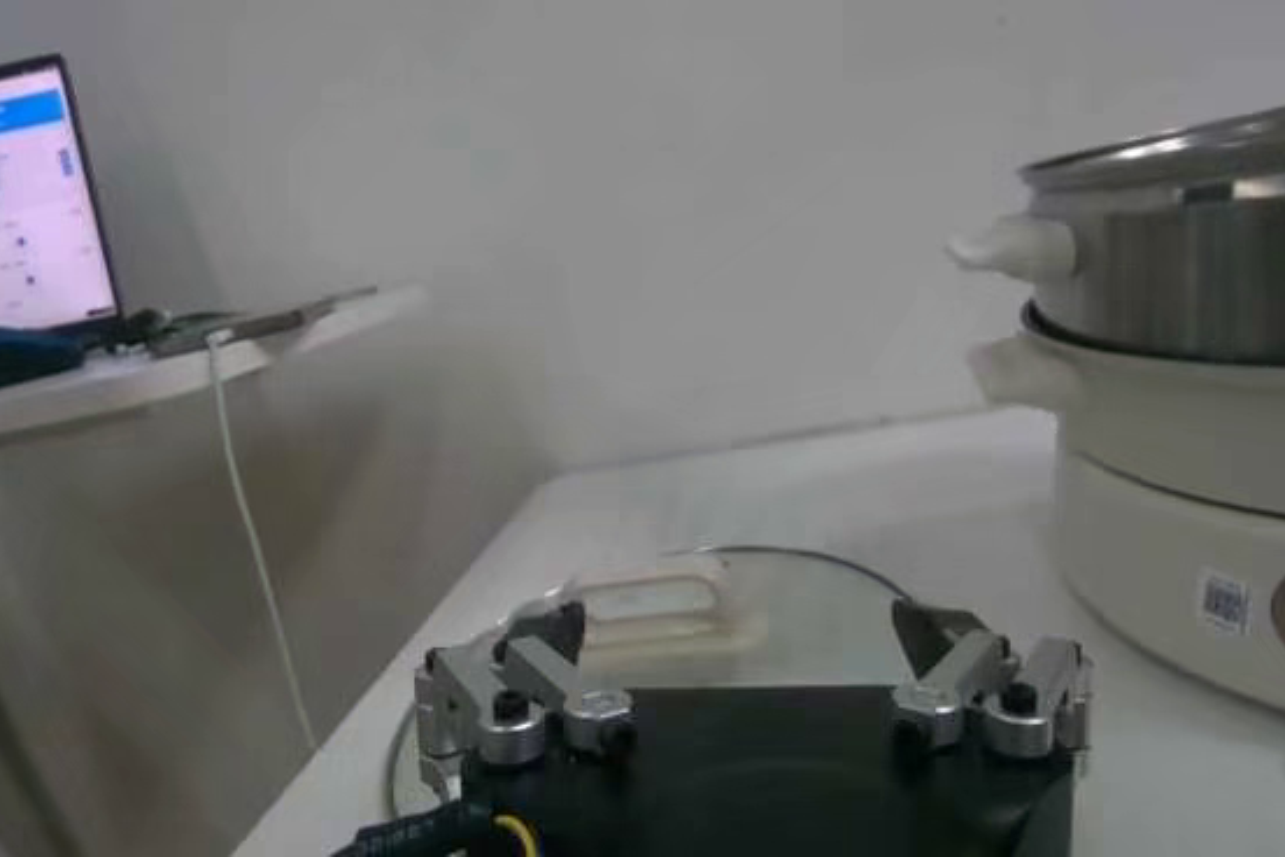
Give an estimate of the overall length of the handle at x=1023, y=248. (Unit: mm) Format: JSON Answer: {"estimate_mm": 51}
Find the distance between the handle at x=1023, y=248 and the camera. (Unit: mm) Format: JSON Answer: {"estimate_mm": 324}
